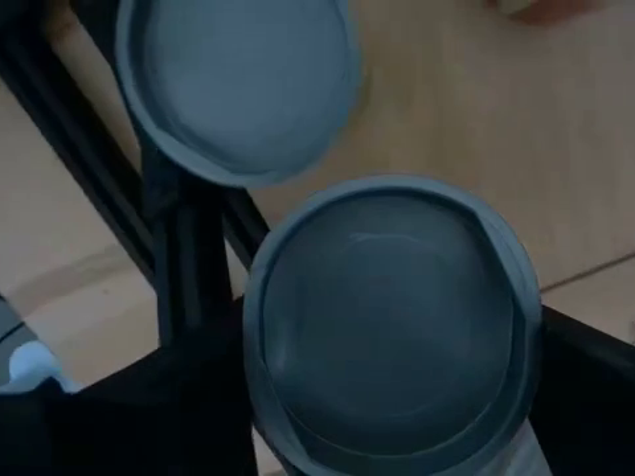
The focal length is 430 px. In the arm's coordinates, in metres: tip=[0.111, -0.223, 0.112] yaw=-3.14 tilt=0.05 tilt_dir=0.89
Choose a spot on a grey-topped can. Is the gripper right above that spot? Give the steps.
Grey-topped can: pixel (388, 332)
Where the gripper would land: (390, 316)
Offset right in the picture ≈ -0.001 m
Offset up in the picture ≈ 0.005 m, after correcting for the viewing angle (in raw pixels, the point is below the landing spot)
Picture right, in the arm's axes = (cos(yaw), sin(yaw)) = (cos(-3.14), sin(-3.14)) = (-1.000, -0.002)
Picture up, in the arm's axes = (-sin(yaw), cos(yaw)) = (0.002, -1.000)
Move = offset right * picture right + offset up * picture up = -0.001 * (-1.000, -0.002) + 0.005 * (0.002, -1.000) = (0.001, -0.005) m
New position = tip + move = (0.111, -0.223) + (0.001, -0.005) = (0.112, -0.228) m
Length of the move = sqrt(0.001^2 + (-0.005)^2) = 0.005 m
Lined up (within 0.02 m)? 0.005 < 0.02, so yes
